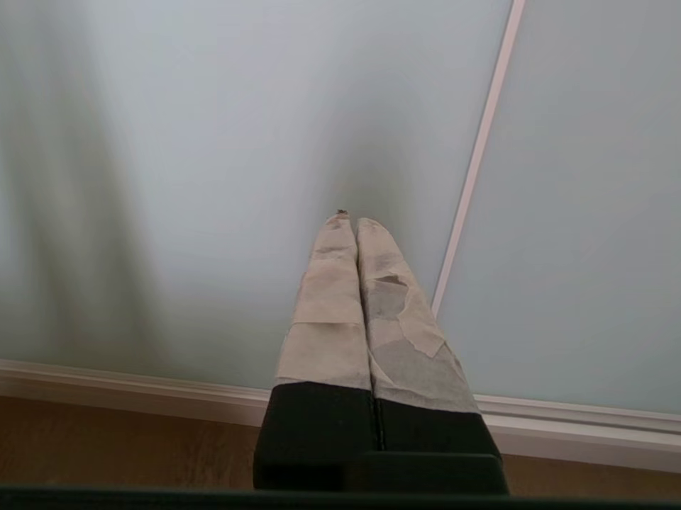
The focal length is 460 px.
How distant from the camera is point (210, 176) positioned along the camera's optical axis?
597mm

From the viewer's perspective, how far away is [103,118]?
0.56 metres

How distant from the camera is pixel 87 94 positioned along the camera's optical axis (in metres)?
0.54

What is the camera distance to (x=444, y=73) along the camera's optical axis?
0.52 metres

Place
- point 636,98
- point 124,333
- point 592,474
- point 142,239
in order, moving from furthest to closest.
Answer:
point 592,474
point 124,333
point 142,239
point 636,98

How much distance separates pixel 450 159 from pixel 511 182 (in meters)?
0.09

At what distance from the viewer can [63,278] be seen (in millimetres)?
705

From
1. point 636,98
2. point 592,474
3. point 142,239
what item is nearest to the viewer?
point 636,98

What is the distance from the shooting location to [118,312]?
0.74m

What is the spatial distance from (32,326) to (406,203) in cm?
68.1

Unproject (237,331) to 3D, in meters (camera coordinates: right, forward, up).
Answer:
(-0.173, 0.755, -0.128)

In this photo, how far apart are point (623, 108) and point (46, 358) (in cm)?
98.6

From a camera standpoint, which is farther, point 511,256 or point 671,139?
point 511,256

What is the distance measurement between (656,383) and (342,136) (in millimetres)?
687

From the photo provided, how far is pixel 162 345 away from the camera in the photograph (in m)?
0.78

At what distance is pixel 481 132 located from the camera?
0.56 metres

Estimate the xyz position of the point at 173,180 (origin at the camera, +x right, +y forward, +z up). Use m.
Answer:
(-0.225, 0.601, 0.101)

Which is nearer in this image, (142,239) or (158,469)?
(142,239)

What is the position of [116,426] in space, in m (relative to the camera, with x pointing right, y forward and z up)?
(-0.418, 0.825, -0.322)

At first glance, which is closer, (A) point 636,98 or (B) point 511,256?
(A) point 636,98

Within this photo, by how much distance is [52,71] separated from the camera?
52.5 centimetres

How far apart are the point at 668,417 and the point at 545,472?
237 millimetres

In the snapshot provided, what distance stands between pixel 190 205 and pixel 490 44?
0.42m
